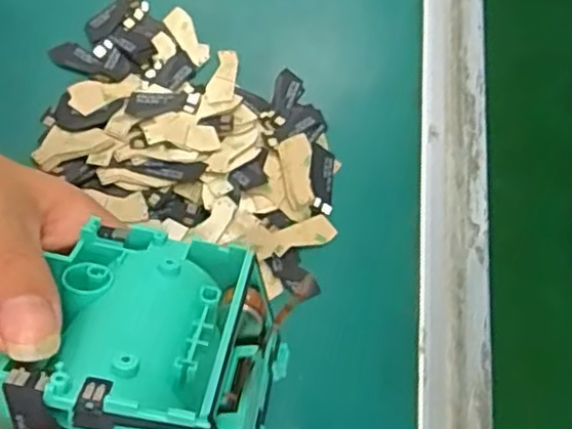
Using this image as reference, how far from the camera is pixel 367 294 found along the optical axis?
346 millimetres

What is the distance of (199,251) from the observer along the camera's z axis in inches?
8.70

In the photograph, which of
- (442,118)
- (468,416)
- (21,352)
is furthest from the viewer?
(442,118)

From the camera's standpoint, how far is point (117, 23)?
1.203 ft

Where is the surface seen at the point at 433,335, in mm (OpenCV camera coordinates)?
(73, 60, 347)

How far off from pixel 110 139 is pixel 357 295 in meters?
0.145

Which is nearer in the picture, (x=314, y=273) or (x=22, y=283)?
(x=22, y=283)

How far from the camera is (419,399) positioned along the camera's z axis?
1.106ft

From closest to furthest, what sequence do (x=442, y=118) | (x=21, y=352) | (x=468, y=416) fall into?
(x=21, y=352) → (x=468, y=416) → (x=442, y=118)

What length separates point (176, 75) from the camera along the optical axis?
361 millimetres

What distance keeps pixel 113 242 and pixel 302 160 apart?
6.09 inches

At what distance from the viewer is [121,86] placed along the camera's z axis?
1.150 feet

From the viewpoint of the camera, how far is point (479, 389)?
34.5cm

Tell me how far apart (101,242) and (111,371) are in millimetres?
59

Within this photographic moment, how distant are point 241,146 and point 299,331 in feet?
0.314

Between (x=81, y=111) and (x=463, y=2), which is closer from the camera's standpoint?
(x=81, y=111)

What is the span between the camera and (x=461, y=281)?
1.180 ft

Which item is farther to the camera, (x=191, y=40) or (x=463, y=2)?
(x=463, y=2)

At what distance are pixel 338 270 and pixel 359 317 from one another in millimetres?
25

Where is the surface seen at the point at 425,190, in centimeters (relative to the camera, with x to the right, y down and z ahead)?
(7.5, -1.3, 37.2)

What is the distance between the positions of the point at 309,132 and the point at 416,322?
4.38 inches

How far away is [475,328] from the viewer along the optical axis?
35.3cm

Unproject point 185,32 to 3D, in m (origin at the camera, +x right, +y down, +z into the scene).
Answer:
(-0.055, -0.099, 0.372)
